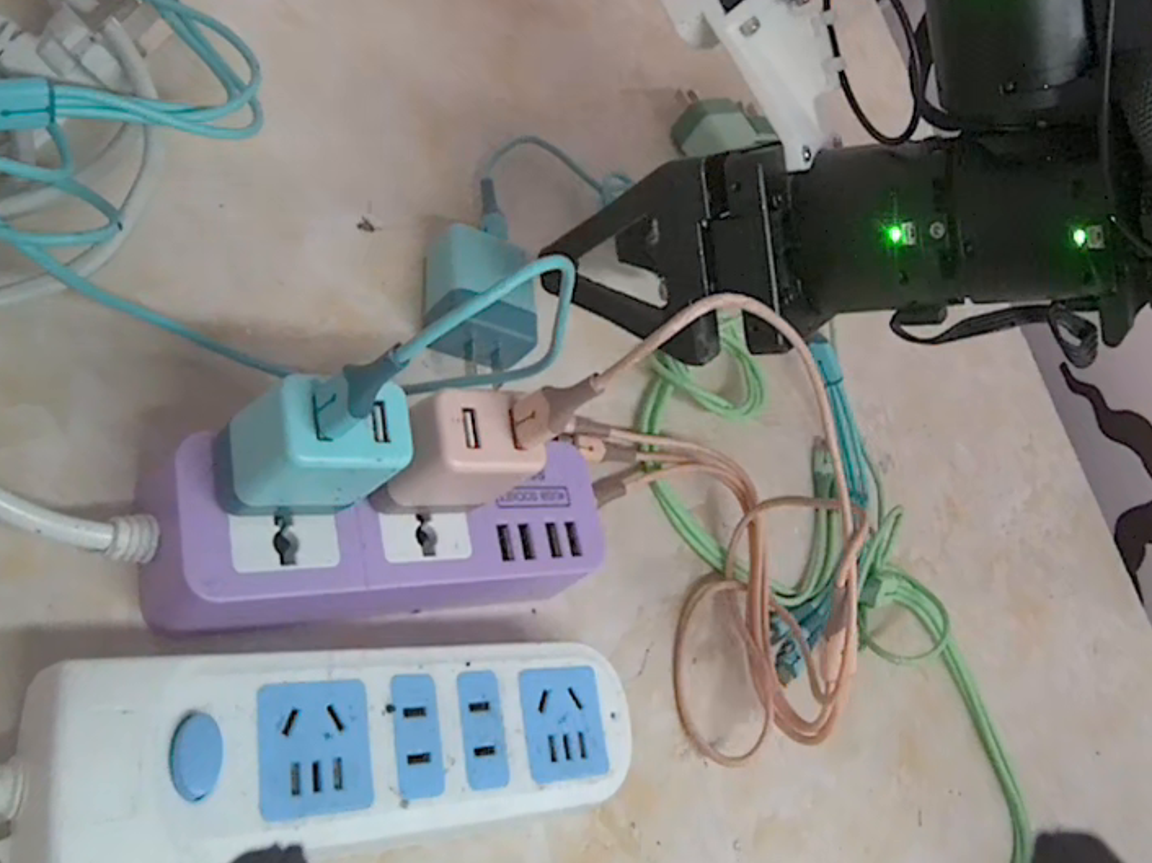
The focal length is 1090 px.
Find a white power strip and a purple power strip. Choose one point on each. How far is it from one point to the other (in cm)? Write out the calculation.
White power strip: at (181, 762), depth: about 28.2 cm
Purple power strip: at (247, 571), depth: about 31.7 cm
Difference across the image: about 3.8 cm
Depth difference = 31.7 - 28.2 = 3.5 cm
Total distance = sqrt(difference across the image^2 + depth difference^2) = sqrt(3.8^2 + 3.5^2) = 5.2 cm
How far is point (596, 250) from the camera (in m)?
0.43
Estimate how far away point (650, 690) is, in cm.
43.9
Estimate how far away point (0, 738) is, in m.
0.28
